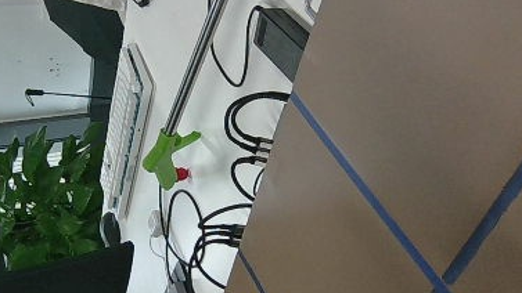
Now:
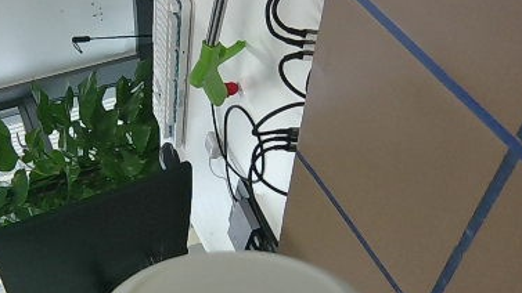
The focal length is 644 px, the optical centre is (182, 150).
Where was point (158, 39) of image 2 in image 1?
[115, 113]
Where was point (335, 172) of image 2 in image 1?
[274, 277]
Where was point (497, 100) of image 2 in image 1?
[428, 243]
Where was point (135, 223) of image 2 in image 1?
out of view
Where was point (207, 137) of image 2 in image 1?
[150, 215]
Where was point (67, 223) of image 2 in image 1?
[2, 291]
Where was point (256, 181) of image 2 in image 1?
[194, 267]
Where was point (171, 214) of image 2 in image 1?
[107, 292]
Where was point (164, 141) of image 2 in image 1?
[106, 210]
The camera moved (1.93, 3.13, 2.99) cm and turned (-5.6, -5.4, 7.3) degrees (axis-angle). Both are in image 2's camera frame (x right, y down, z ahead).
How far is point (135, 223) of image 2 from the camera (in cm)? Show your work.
Same point in image 1: out of view, so can't triangulate
Estimated depth ≈ 100.7 cm
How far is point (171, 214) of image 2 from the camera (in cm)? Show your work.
Same point in image 1: (107, 292)
Lens distortion: small
Corrected for the turn = (107, 292) rotated by (5.6, 5.4, -7.3) degrees = (183, 231)
Shift in y = 231 - 214 = 17 px
Pixels from centre = 231 - 150 = 81 px
Depth = (focal length · move down - pixels from centre · move ahead) / shift = (644 · 3.13 - 81 · 2.99) / 17 = (2015.72 - 242.19) / 17 = 1773.53 / 17 = 104.3 cm
